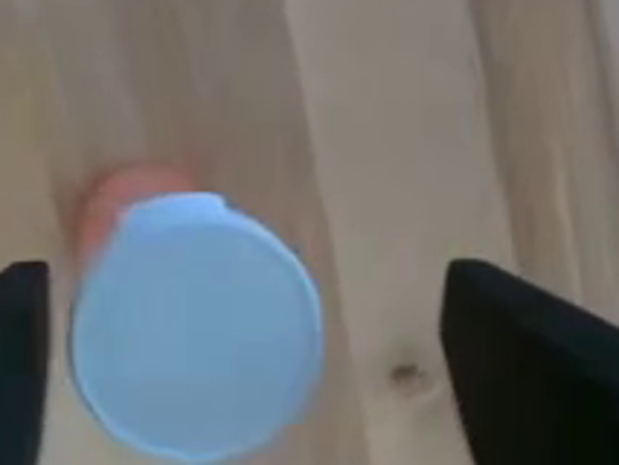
The straight-line distance between point (306, 344) and the small red bottle near (193, 326) is 12 millimeters.
distance from point (53, 85) to point (4, 306) is roughly 70 millimeters
The small red bottle near (193, 326) appears at a camera distance of 99 millimeters.
Point (306, 344) is at a depth of 103 millimeters.
Of point (4, 306) and point (251, 103), the camera is farther from point (251, 103).
